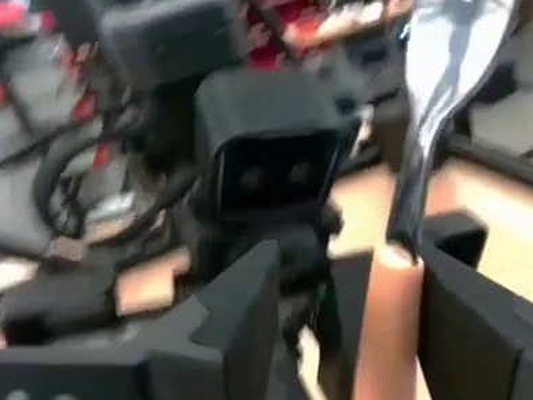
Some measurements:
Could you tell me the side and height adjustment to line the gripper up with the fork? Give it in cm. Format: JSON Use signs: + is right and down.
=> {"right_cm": 3.2, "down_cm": -5.7}
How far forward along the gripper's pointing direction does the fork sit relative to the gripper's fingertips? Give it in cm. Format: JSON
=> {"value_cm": 2.1}
